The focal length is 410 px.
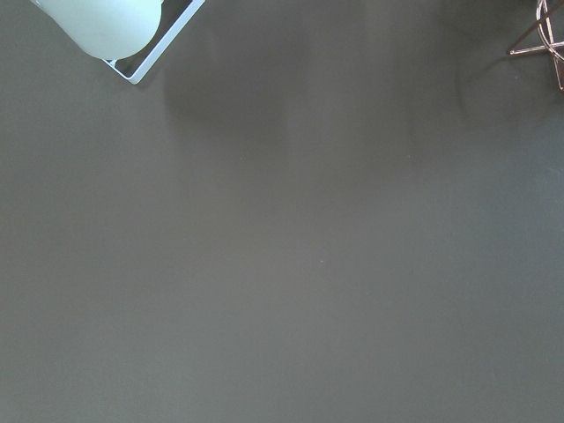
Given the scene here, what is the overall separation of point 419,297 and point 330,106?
0.195m

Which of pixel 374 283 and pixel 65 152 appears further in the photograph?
pixel 65 152

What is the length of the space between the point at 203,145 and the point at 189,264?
0.377 feet

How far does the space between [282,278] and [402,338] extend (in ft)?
0.399

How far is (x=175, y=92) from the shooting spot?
0.400 metres

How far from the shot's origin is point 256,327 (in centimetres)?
38.3

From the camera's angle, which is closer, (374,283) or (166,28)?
(374,283)

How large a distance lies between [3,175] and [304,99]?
311mm

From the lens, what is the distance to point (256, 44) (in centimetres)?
39.5

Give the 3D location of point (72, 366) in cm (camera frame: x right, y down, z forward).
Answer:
(-20.4, 14.8, 39.7)

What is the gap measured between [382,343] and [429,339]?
0.042 meters

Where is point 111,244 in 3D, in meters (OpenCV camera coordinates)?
(-0.166, 0.030, 0.398)

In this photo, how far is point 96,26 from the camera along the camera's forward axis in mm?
219

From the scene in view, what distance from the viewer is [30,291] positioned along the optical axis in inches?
15.90

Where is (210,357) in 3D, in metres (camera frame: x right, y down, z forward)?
(-0.068, 0.135, 0.386)

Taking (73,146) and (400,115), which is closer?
(400,115)

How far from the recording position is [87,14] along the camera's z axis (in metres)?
0.211

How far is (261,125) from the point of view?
39.2 cm

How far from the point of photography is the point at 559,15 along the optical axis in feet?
1.220

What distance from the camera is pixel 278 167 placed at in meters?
0.389

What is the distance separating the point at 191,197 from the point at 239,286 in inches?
3.80
